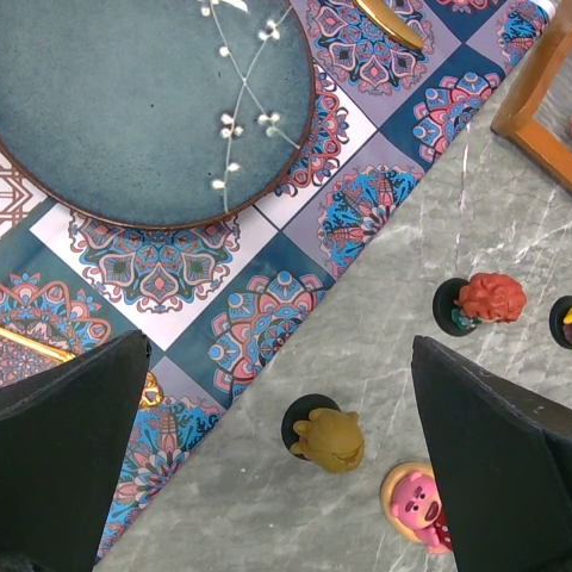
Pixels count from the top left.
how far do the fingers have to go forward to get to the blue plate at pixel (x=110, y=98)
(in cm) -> 20.4 centimeters
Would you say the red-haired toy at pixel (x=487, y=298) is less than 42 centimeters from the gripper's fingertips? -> yep
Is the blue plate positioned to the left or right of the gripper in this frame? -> left
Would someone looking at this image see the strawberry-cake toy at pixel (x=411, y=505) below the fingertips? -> yep
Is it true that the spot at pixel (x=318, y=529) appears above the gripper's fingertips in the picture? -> nope
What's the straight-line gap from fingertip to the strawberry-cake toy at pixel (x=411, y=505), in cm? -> 22.8 centimeters
